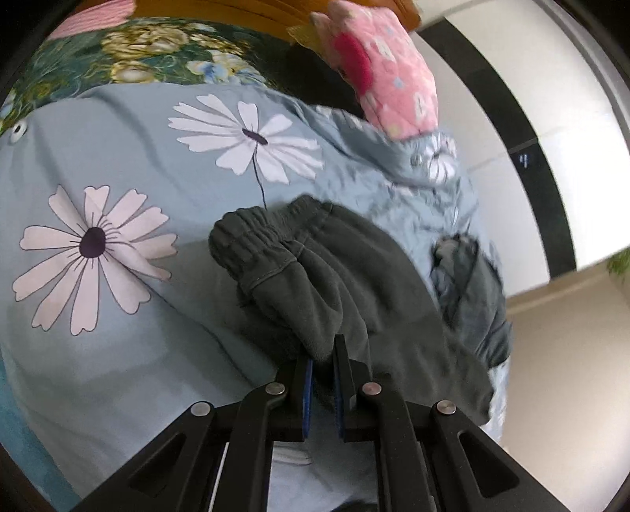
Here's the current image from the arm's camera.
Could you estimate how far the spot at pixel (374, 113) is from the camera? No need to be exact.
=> 42 centimetres
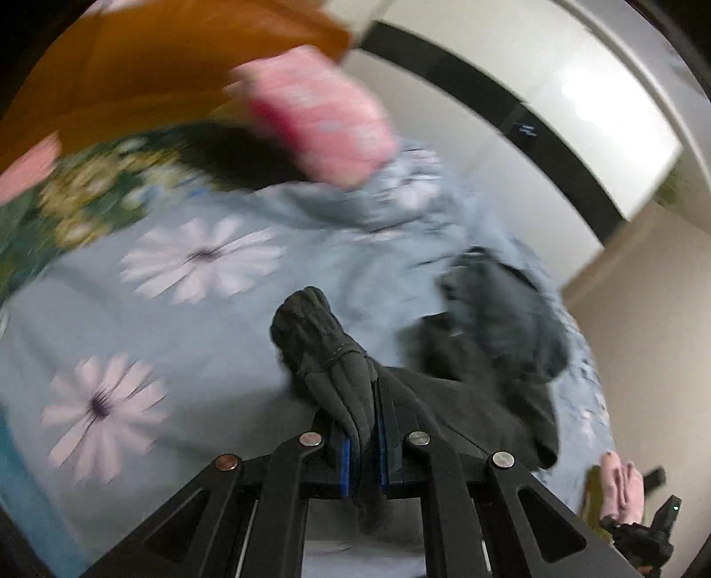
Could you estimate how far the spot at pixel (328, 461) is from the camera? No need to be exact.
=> 7 centimetres
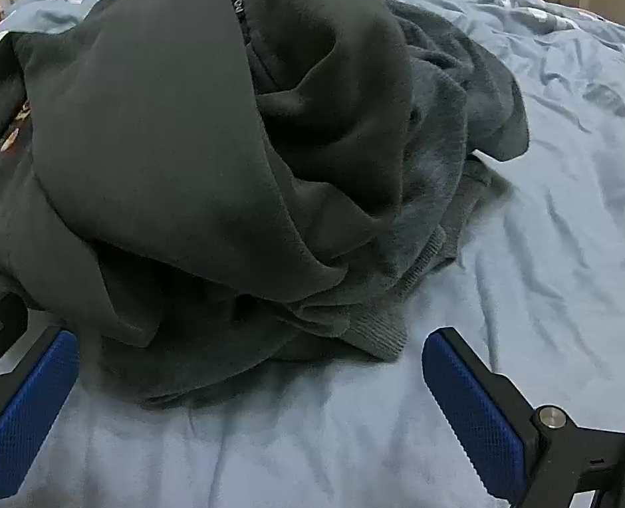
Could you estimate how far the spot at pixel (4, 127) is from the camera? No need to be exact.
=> 17 centimetres
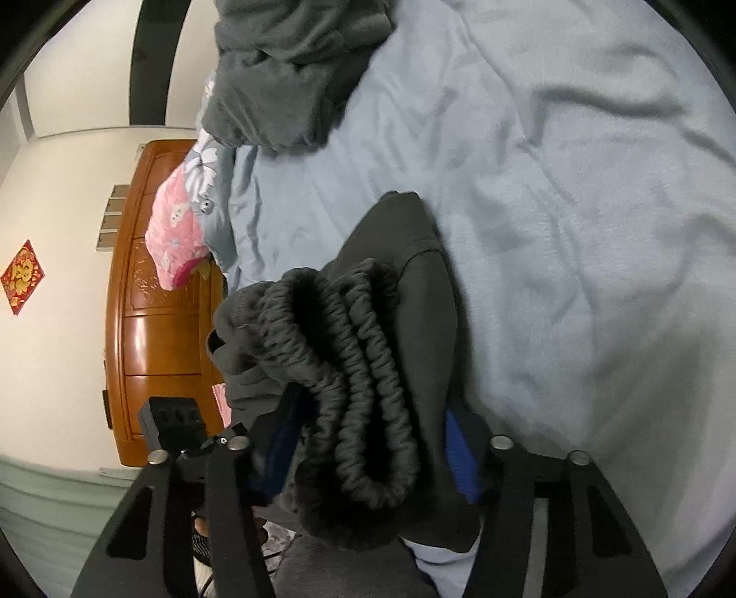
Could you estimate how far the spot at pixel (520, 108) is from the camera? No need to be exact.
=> 8 centimetres
